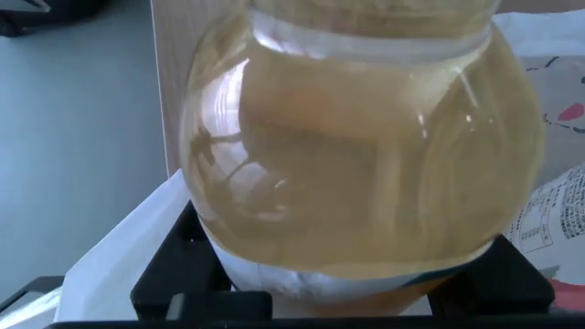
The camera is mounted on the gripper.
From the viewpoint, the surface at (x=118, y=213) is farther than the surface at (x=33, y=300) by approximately 0.218 meters.
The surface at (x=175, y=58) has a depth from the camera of 0.256 meters.
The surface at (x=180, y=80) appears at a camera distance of 0.247 meters.
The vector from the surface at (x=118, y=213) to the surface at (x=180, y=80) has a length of 0.822 meters.
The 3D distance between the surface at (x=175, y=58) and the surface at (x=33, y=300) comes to 0.780 meters.
